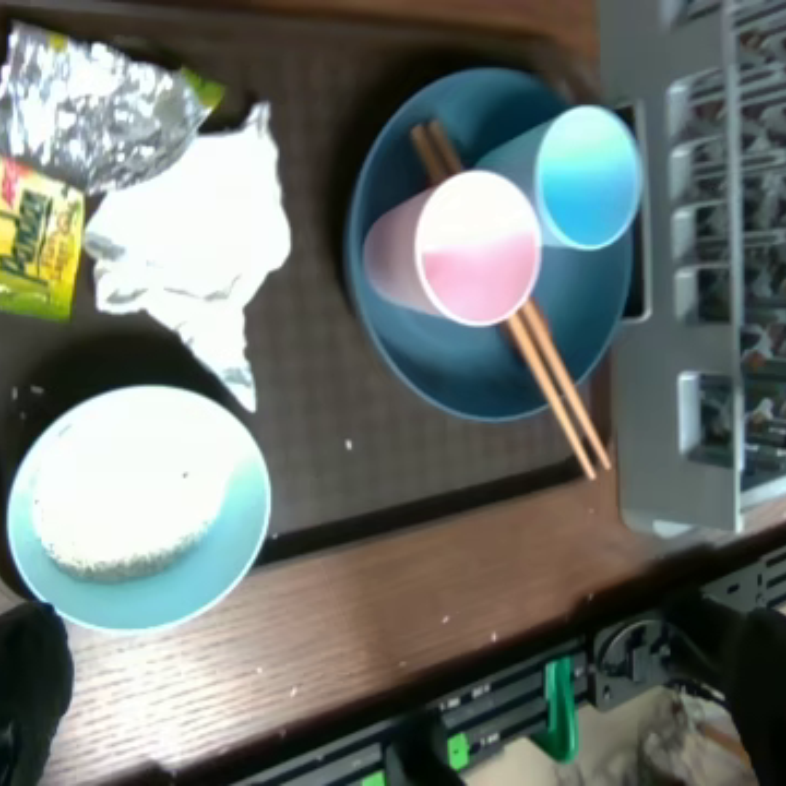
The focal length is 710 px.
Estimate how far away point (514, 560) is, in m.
0.508
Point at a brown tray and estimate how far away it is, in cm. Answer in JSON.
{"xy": [431, 466], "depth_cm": 46.2}
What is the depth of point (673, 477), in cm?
50.3
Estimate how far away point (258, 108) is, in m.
0.373
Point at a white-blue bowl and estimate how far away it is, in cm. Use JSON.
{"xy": [156, 601], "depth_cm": 35.4}
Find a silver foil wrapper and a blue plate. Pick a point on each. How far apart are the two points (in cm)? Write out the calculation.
Silver foil wrapper: pixel (97, 116), depth ≈ 33.0 cm
Blue plate: pixel (457, 363), depth ≈ 45.8 cm
Difference across the image ≈ 21.1 cm
Depth difference = 45.8 - 33.0 = 12.8 cm
Total distance = √(difference across the image² + depth difference²) = √(21.1² + 12.8²) = 24.7 cm
